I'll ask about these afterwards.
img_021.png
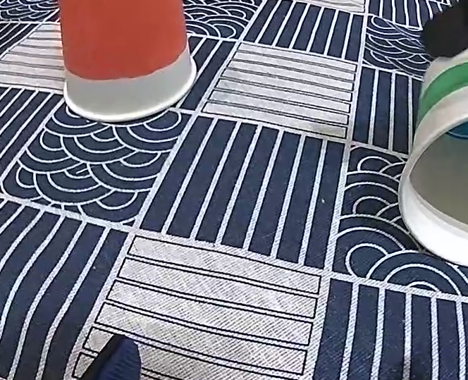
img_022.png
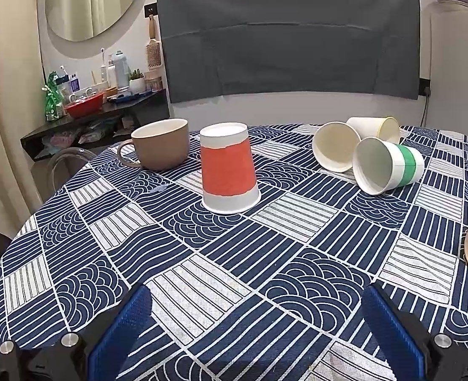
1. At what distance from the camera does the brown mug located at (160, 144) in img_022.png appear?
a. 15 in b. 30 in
a. 15 in
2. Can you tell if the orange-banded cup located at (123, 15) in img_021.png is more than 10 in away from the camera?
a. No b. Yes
a. No
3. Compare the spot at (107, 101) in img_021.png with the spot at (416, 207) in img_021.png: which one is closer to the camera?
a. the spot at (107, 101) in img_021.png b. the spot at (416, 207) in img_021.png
b. the spot at (416, 207) in img_021.png
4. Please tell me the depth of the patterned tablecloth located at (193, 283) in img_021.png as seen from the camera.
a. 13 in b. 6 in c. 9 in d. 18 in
b. 6 in
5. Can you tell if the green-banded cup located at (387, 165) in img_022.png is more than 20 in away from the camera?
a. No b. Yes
a. No
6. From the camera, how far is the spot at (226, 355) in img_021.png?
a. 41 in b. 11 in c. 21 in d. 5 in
d. 5 in
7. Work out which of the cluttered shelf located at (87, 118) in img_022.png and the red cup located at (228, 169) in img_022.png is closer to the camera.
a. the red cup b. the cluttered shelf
a. the red cup
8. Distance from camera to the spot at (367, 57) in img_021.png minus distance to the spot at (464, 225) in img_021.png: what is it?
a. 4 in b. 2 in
a. 4 in
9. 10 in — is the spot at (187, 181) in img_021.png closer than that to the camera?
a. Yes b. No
a. Yes
